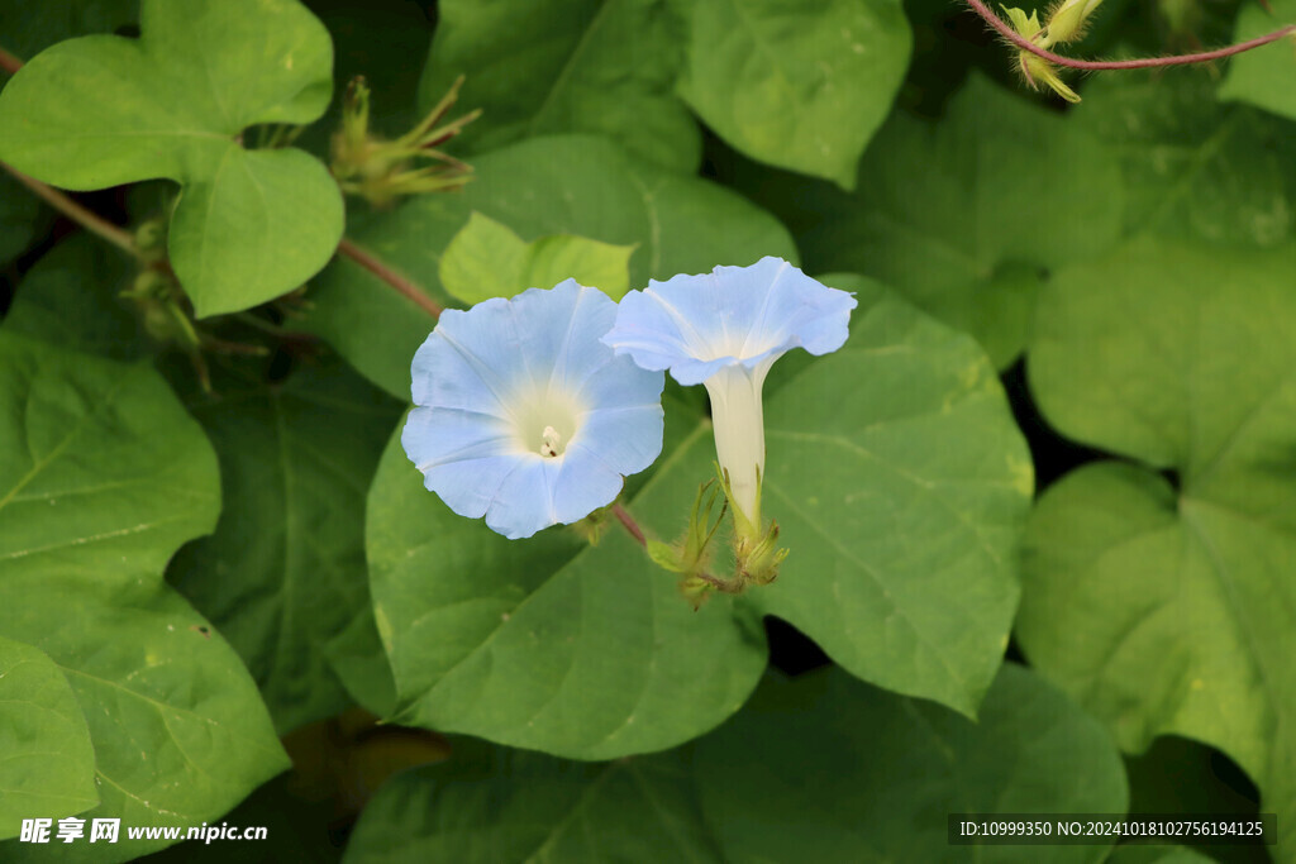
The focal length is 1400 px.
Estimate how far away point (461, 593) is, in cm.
26.3
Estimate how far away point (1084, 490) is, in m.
0.340
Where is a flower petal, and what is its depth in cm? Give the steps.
Location: (523, 391)
Edge pixels: (406, 450), (660, 373)
Apparent span = √((660 − 406)² + (450 − 373)²) = 265 px
Real span ≈ 4.3 cm
Depth = focal length × real span / apparent span = 1400 × 4.3 / 265 = 22.7 cm
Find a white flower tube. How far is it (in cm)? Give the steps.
Location: (733, 348)
Edge pixels: (733, 268), (753, 530)
Apparent span = √((753 − 733)² + (530 − 268)²) = 263 px
Real span ≈ 4.2 cm
Depth = focal length × real span / apparent span = 1400 × 4.2 / 263 = 22.4 cm
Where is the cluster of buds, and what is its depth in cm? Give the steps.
Location: (399, 154)
Edge pixels: (332, 153), (470, 166)
Apparent span = √((470 − 332)² + (166 − 153)²) = 139 px
Real span ≈ 2.9 cm
Depth = focal length × real span / apparent span = 1400 × 2.9 / 139 = 29.2 cm
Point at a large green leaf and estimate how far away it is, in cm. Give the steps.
Location: (672, 668)
Edge pixels: (392, 663), (1025, 467)
Apparent span = √((1025 − 392)² + (663 − 467)²) = 663 px
Real span ≈ 13.1 cm
Depth = focal length × real span / apparent span = 1400 × 13.1 / 663 = 27.7 cm
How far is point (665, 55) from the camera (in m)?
0.319
